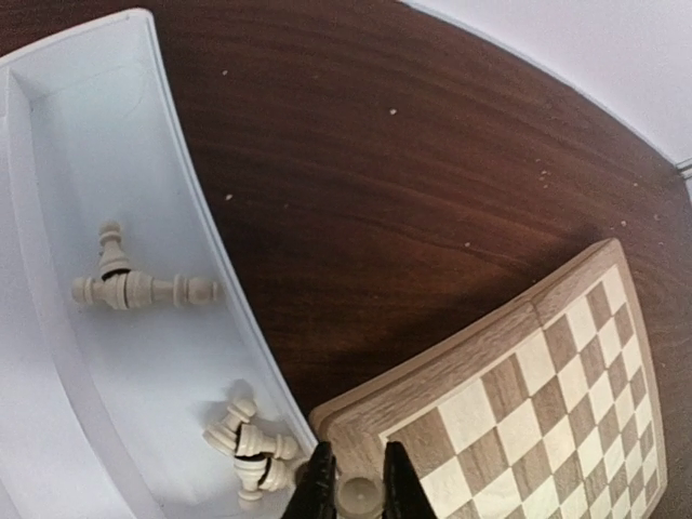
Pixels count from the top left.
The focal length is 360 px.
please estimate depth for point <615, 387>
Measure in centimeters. Around 22cm.
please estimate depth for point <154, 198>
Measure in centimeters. Close to 16cm.
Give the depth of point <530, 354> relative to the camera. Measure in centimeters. Roughly 20cm.
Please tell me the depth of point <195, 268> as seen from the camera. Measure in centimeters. I'd say 16cm.
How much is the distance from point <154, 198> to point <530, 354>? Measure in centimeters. Straight line: 22cm.
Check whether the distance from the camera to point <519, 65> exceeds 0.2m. yes
